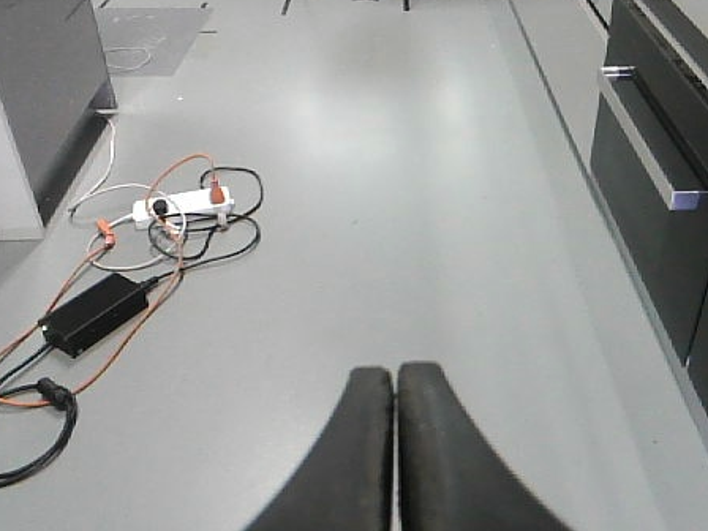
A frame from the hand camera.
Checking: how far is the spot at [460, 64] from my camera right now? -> 241.0 cm
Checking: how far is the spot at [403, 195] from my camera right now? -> 182.2 cm
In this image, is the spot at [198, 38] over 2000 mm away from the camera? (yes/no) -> yes
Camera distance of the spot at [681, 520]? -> 111.1 cm
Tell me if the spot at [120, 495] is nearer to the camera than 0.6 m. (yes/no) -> no
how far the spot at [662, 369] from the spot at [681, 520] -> 30.1 cm
